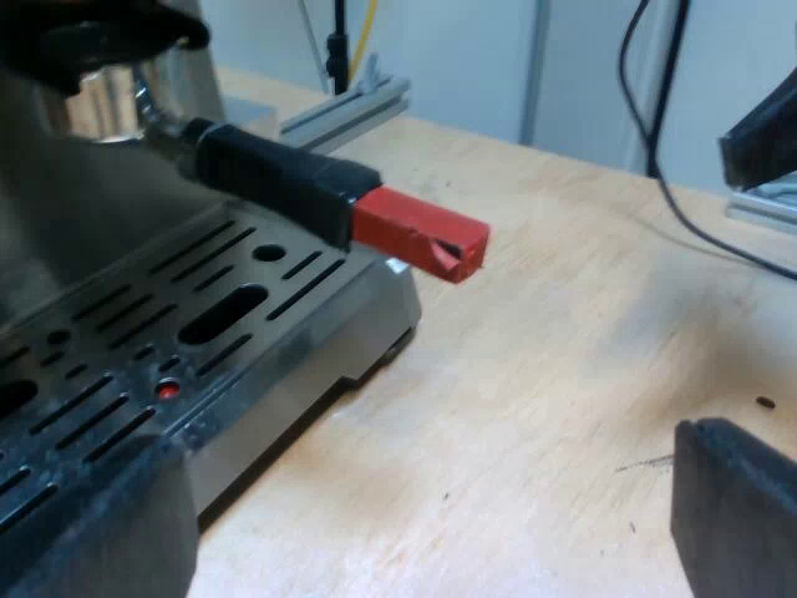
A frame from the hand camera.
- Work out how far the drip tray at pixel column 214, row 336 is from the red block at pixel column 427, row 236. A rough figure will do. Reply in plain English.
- The drip tray at pixel column 214, row 336 and the red block at pixel column 427, row 236 sit about 6 inches from each other.
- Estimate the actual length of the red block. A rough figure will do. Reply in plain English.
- The physical length of the red block comes to roughly 2 inches.
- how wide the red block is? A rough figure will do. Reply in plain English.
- To fit around the red block, the fingers should spread 1 inch.
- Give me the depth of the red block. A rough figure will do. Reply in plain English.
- Looking through the camera, the red block is about 10 inches away.
